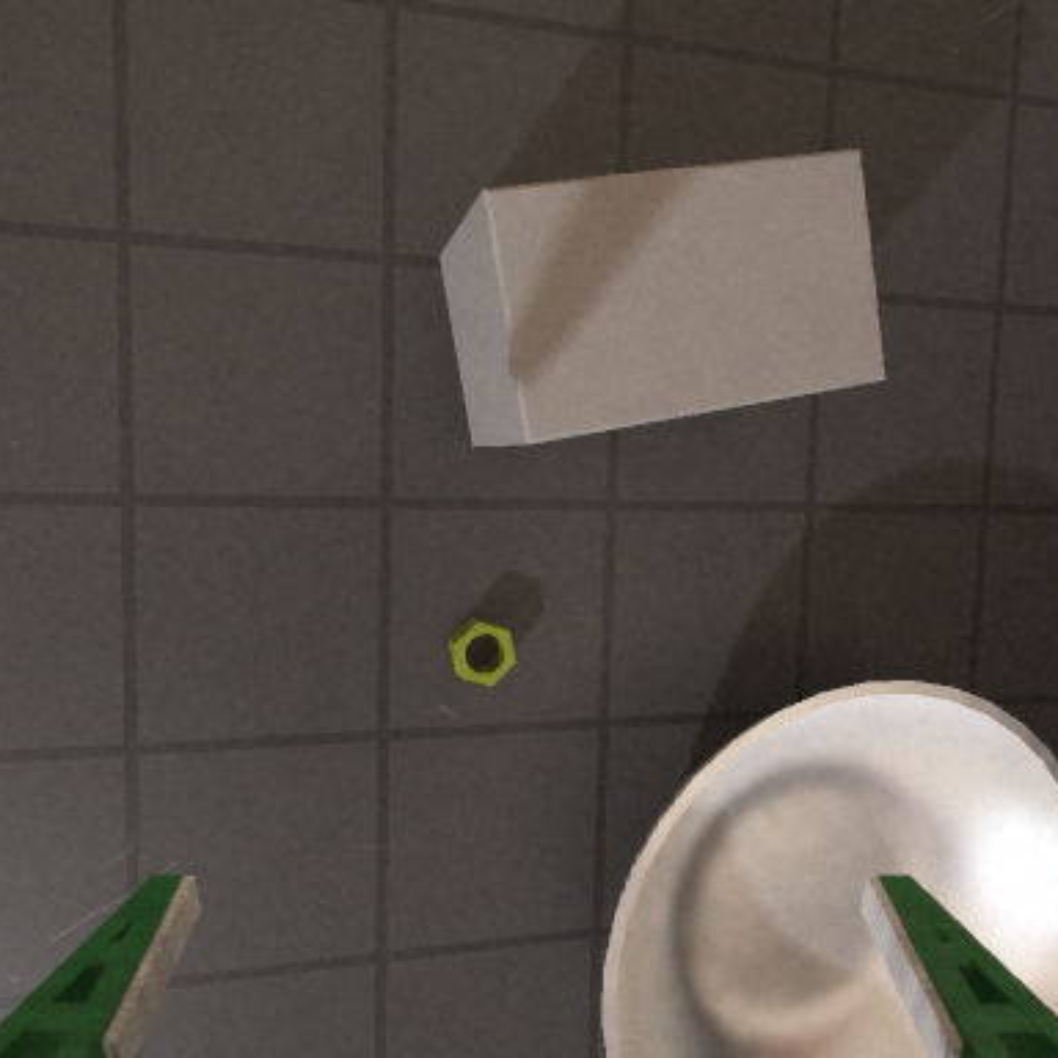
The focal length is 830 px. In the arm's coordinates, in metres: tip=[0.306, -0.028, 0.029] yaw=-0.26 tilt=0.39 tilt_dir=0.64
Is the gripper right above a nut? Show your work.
Nut: at (494, 665)
Going straight down, the gripper lands at: (422, 676)
Error right in the picture: about 0.016 m
Error up in the picture: about 0.002 m
Picture right, in the arm's axes = (cos(yaw), sin(yaw)) = (cos(-0.26), sin(-0.26)) = (0.966, -0.257)
Picture up, in the arm's axes = (-sin(yaw), cos(yaw)) = (0.257, 0.966)
Move = error right * picture right + error up * picture up = 0.016 * (0.966, -0.257) + 0.002 * (0.257, 0.966) = (0.016, -0.002) m
Target = tip + move = (0.306, -0.028) + (0.016, -0.002) = (0.322, -0.030) m
Distance to move = sqrt(0.016^2 + (-0.002)^2) = 0.016 m
Lined up (within 0.02 m)? 0.016 < 0.02, so yes
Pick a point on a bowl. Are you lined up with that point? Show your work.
Bowl: at (800, 858)
Going straight down, the gripper lands at: (422, 676)
Error right in the picture: about 0.094 m
Error up in the picture: about -0.051 m
Picture right, in the arm's axes = (cos(yaw), sin(yaw)) = (cos(-0.26), sin(-0.26)) = (0.966, -0.257)
Picture up, in the arm's axes = (-sin(yaw), cos(yaw)) = (0.257, 0.966)
Move = error right * picture right + error up * picture up = 0.094 * (0.966, -0.257) + (-0.051) * (0.257, 0.966) = (0.078, -0.073) m
Target = tip + move = (0.306, -0.028) + (0.078, -0.073) = (0.384, -0.101) m
Distance to move = sqrt(0.078^2 + (-0.073)^2) = 0.107 m
Lined up (within 0.02 m)? 0.107 >= 0.02, so no
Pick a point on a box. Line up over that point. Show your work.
Box: at (662, 296)
Going straight down, the gripper lands at: (422, 676)
Error right in the picture: about 0.035 m
Error up in the picture: about 0.077 m
Picture right, in the arm's axes = (cos(yaw), sin(yaw)) = (cos(-0.26), sin(-0.26)) = (0.966, -0.257)
Picture up, in the arm's axes = (-sin(yaw), cos(yaw)) = (0.257, 0.966)
Move = error right * picture right + error up * picture up = 0.035 * (0.966, -0.257) + 0.077 * (0.257, 0.966) = (0.054, 0.065) m
Target = tip + move = (0.306, -0.028) + (0.054, 0.065) = (0.360, 0.037) m
Distance to move = sqrt(0.054^2 + 0.065^2) = 0.085 m
Lined up before moving (within 0.02 m)? 0.085 >= 0.02, so no
